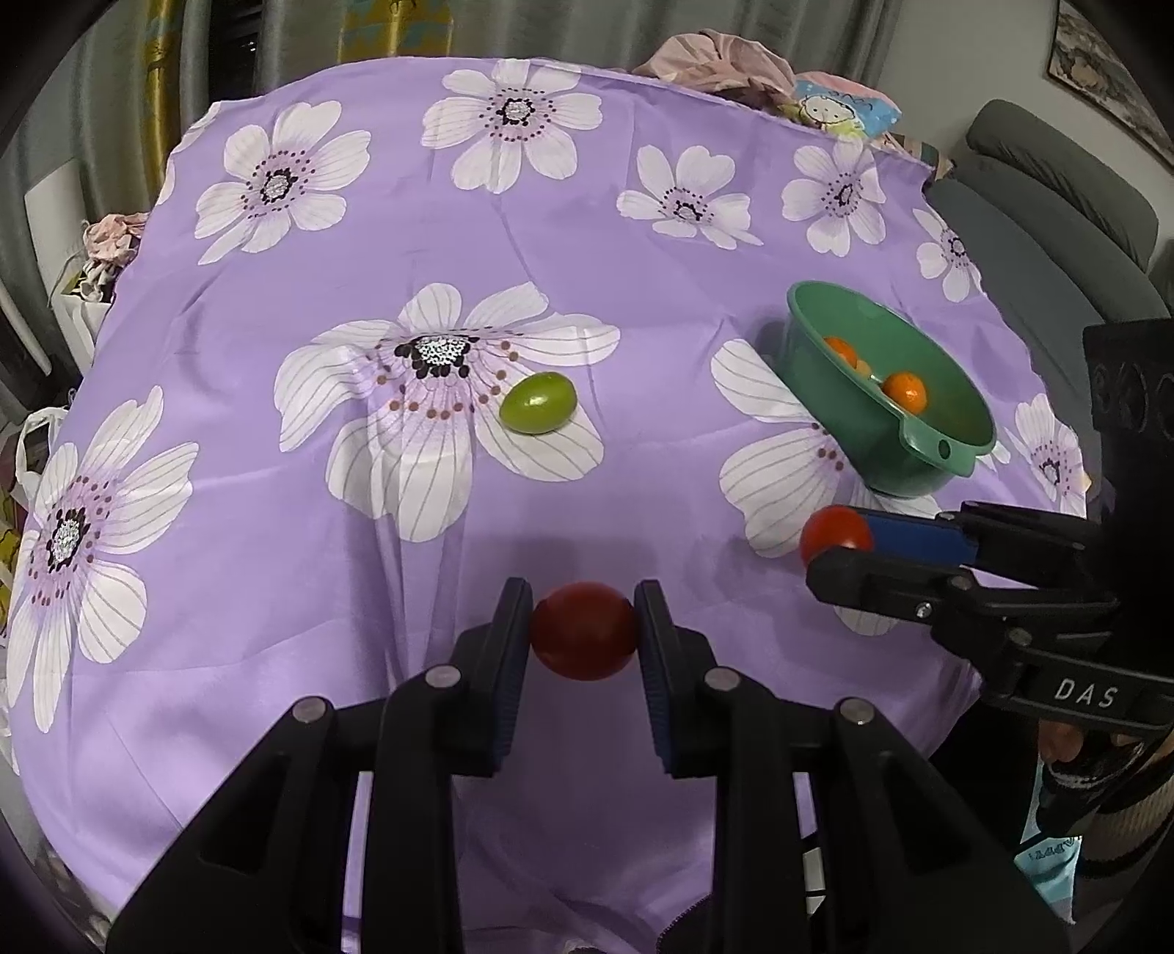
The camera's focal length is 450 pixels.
Do you know how wide the lone fruit at x=538, y=402 is? Round it. Reply in plain English. Looks like 2 inches.
How far off is the purple floral cloth at x=243, y=514 from whoever took this picture? Round it. Reply in plain English. 7 inches from the camera.
How far away from the viewer does the tablecloth at x=353, y=243 sit? Round it. Reply in plain English. The tablecloth at x=353, y=243 sits about 15 inches away.
Which one is more in the foreground, the bowl at x=822, y=368 or the dark red tomato at x=584, y=632? Reply in plain English. It's the dark red tomato.
